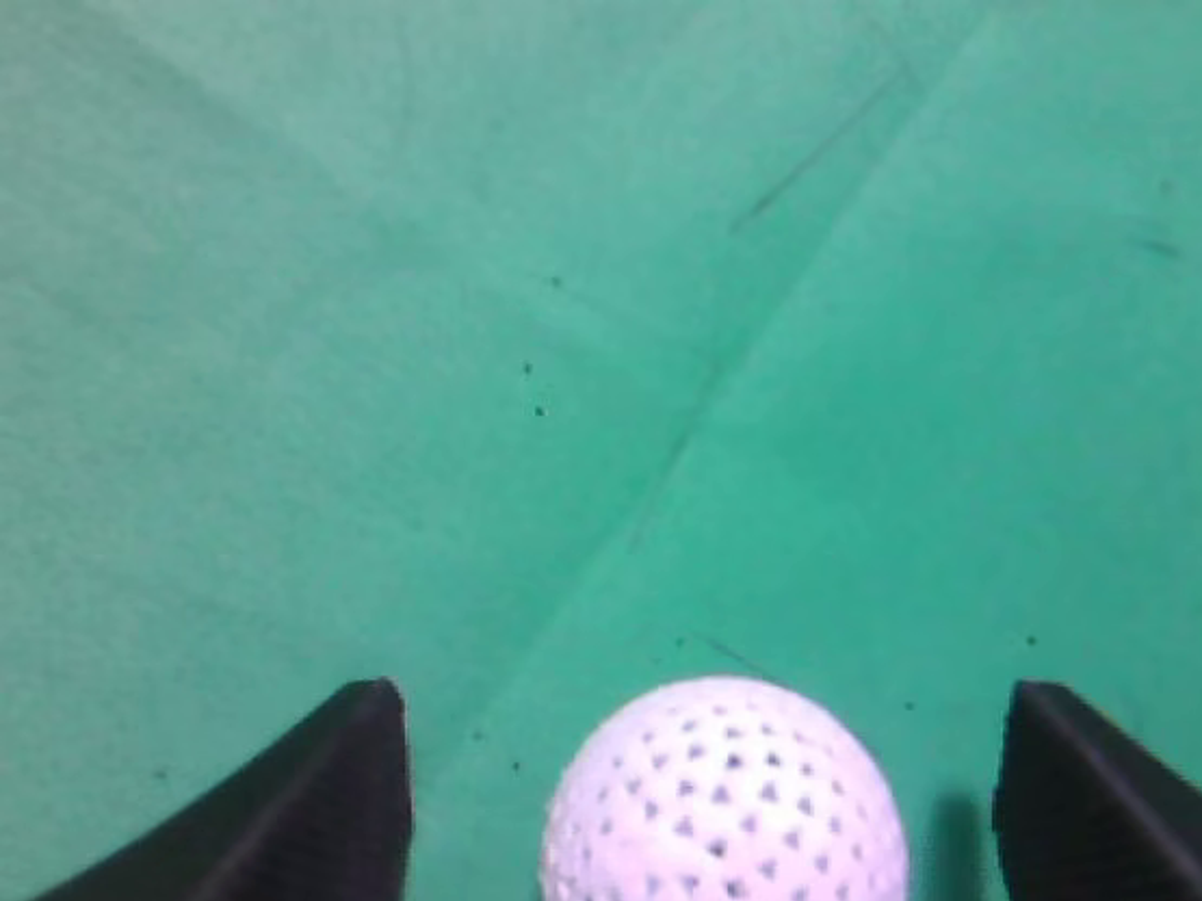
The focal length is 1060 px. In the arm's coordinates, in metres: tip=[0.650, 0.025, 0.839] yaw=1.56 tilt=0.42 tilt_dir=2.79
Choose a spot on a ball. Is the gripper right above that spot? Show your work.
Ball: pixel (724, 865)
Where the gripper would land: (712, 764)
Error right in the image ≈ -0.002 m
Error up in the image ≈ -0.005 m
Image right, in the arm's axes = (cos(yaw), sin(yaw)) = (cos(1.56), sin(1.56)) = (0.011, 1.000)
Image up, in the arm's axes = (-sin(yaw), cos(yaw)) = (-1.000, 0.011)
Move = error right * image right + error up * image up = -0.002 * (0.011, 1.000) + (-0.005) * (-1.000, 0.011) = (0.005, -0.002) m
Goal = tip + move = (0.650, 0.025) + (0.005, -0.002) = (0.655, 0.023) m
Distance to move = sqrt(0.005^2 + (-0.002)^2) = 0.005 m
Lined up (within 0.02 m)? 0.005 < 0.02, so yes
